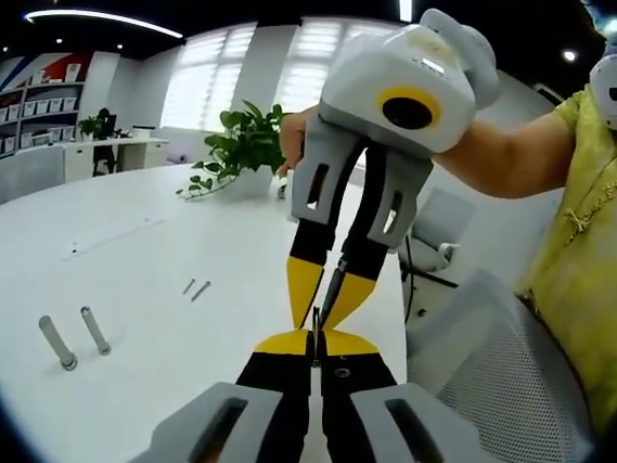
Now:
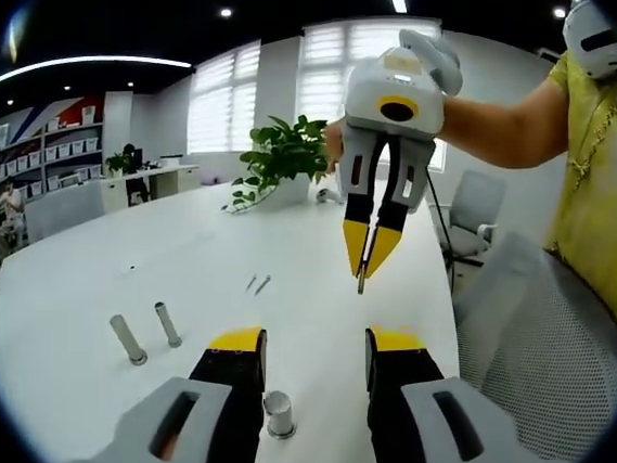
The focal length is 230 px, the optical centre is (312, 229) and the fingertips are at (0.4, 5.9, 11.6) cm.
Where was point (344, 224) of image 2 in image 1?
[288, 262]
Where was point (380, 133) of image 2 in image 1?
[361, 139]
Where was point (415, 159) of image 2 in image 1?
[405, 184]
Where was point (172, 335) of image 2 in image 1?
[101, 342]
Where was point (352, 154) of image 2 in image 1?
[316, 161]
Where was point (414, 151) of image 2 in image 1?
[405, 172]
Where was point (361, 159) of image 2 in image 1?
[327, 171]
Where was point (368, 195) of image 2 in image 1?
[328, 225]
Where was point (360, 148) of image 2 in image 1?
[329, 154]
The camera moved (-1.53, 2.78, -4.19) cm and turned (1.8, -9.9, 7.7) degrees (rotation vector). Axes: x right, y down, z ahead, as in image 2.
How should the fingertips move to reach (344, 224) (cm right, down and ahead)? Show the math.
Same point in image 1: (288, 262)
Lens distortion: small
Corrected for the turn = (288, 262) rotated by (-1.8, 9.9, -7.7) degrees = (333, 270)
Parallax in y = 270 − 224 = 46 px
Pixels from centre = 270 − 229 = 41 px
Depth = (focal length × move down − pixels from centre × move ahead) / parallax = (230 × 2.78 − 41 × (-4.19)) / 46 = (639.4 − (-171.79)) / 46 = 811.19 / 46 = 17.6 cm
Right of the camera = (x − centre x) × depth / focal length = (344 − 312) × 17.6 / 230 = 2.4 cm
Down from the camera = (y − centre y) × depth / focal length = (224 − 229) × 17.6 / 230 = -0.4 cm
Offset = (right, down, depth) − fingertips = (2.4, -0.4, 17.6) − (0.4, 5.9, 11.6) = (2.0, -6.3, 6.0) cm
Between the fingers? no
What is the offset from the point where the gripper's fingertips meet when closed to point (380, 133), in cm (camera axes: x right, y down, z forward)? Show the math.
Same point in image 1: (361, 139)
Lens distortion: too large to triangulate
Depth ≈ 17.4 cm
Right of the camera ≈ 5.6 cm
Down from the camera ≈ -8.0 cm
Offset = (right, down, depth) − fingertips = (5.6, -8.0, 17.4) − (0.4, 5.9, 11.6) = (5.2, -13.9, 5.8) cm
Between the fingers? no
